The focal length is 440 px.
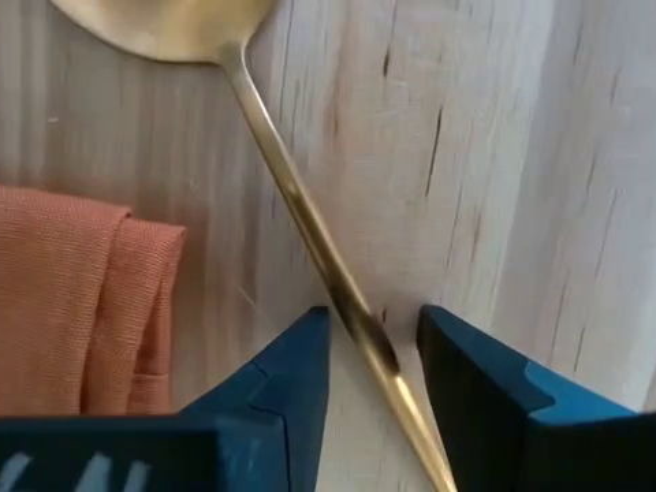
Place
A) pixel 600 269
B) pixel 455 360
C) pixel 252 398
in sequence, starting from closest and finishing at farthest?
pixel 252 398 < pixel 455 360 < pixel 600 269

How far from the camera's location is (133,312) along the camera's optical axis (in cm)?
9.3

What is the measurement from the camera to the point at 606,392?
11.2cm

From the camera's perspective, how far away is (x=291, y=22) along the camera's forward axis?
89 millimetres

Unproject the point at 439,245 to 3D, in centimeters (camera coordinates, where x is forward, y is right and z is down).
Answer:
(10.1, 2.5, 0.0)

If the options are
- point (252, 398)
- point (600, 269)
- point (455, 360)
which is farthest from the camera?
point (600, 269)

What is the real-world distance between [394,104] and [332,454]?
90 millimetres

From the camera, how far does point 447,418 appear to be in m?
0.09

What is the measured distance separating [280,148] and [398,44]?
0.104 feet

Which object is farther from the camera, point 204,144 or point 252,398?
point 204,144

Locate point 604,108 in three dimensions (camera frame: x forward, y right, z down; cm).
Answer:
(9.1, 5.8, -2.9)

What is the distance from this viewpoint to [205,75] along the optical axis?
0.301 feet

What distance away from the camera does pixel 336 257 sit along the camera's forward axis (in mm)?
101

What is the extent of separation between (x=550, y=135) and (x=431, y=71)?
2.9cm

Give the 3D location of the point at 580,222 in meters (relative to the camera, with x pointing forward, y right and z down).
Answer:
(0.099, 0.057, -0.005)

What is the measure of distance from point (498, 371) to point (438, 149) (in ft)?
0.16

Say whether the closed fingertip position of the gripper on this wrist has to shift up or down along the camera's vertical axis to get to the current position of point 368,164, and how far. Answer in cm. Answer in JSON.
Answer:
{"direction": "up", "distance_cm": 3.6}

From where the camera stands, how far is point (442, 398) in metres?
0.09

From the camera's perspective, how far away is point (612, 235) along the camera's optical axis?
0.326 ft

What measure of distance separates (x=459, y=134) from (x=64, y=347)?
0.311 feet

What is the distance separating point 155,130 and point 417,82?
5.6 centimetres

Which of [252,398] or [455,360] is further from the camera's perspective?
[455,360]

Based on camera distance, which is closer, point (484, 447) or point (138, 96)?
point (484, 447)

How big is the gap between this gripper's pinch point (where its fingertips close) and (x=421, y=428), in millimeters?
30

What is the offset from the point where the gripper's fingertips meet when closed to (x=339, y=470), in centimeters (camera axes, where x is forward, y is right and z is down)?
(1.3, -1.0, 4.3)

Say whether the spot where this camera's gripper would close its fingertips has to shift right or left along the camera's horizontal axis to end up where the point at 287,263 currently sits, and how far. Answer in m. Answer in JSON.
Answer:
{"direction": "left", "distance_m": 0.022}

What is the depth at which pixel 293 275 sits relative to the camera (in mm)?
103
